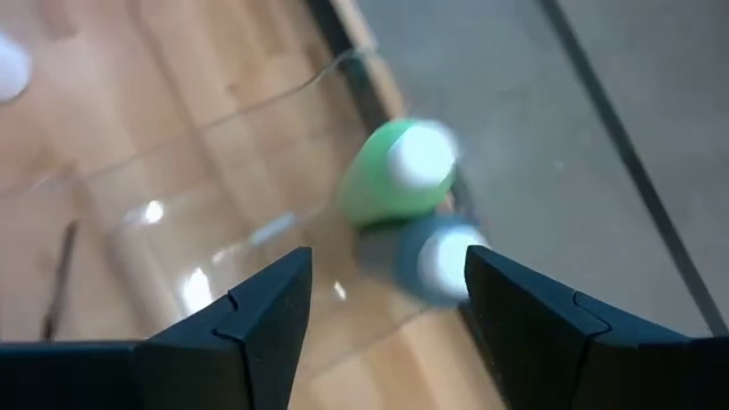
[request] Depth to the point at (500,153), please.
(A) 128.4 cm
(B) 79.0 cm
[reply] A
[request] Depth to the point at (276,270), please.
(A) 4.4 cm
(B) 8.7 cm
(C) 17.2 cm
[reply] B
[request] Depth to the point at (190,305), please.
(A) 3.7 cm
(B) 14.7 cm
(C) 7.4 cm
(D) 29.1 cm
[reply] D
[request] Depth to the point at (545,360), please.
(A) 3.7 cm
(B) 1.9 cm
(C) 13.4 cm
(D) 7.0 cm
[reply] D
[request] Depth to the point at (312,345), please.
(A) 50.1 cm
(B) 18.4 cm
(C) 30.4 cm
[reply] C
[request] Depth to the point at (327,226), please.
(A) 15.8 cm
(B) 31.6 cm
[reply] B
